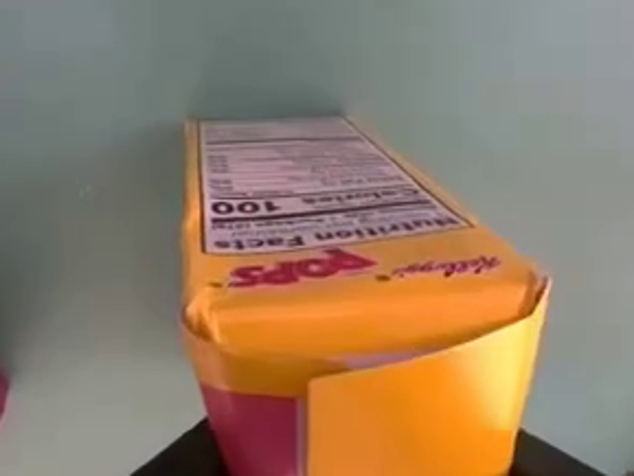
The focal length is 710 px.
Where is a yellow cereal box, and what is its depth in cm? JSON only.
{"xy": [365, 303], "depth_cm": 7.4}
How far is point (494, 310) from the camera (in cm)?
7.6
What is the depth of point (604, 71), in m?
0.192
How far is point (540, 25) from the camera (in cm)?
18.4
